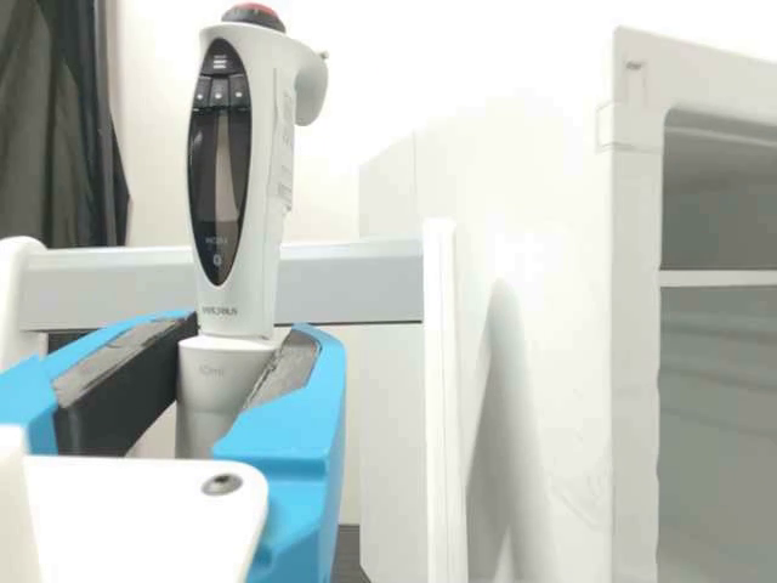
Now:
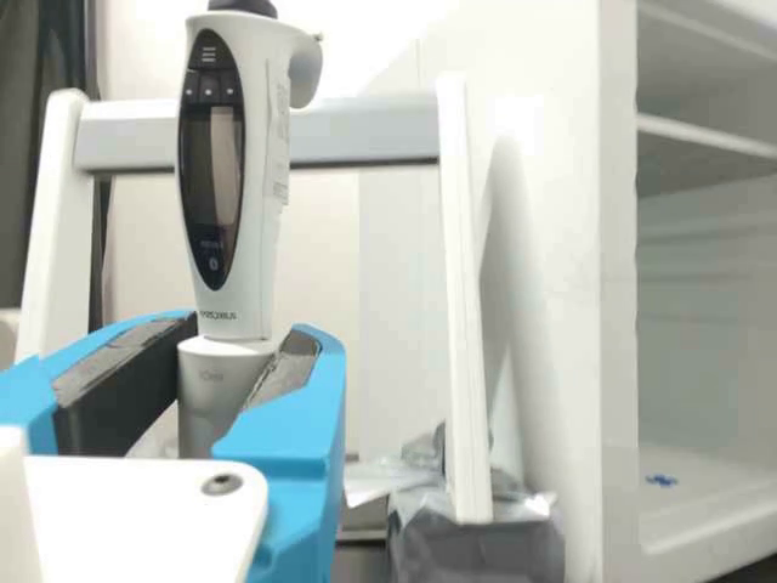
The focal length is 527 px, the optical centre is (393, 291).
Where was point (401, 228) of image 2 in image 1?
[400, 333]
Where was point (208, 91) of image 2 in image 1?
moved
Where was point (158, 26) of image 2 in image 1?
[169, 55]
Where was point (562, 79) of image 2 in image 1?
[566, 241]
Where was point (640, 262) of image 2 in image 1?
[674, 349]
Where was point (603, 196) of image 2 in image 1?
[615, 396]
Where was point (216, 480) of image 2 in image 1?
on the gripper
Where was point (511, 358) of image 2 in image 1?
[513, 538]
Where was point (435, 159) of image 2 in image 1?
[420, 319]
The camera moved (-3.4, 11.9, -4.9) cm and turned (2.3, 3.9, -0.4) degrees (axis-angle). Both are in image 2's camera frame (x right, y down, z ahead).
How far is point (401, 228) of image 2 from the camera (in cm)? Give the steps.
In image 1: (400, 333)
Lens distortion: small
With the camera's turn undone = (400, 333) rotated by (-2.3, -3.9, 0.4) degrees = (364, 354)
Disparity in y = 354 − 228 = 126 px
Pixels from centre = 354 − 291 = 63 px
Depth = (focal length × move down − pixels from centre × move ahead) / disparity = (527 × 11.9 − 63 × (-4.9)) / 126 = (6271.3 − (-308.7)) / 126 = 6580 / 126 = 52.2 cm
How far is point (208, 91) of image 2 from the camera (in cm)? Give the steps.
In image 1: it moved, so can't triangulate
Depth ≈ 11.3 cm
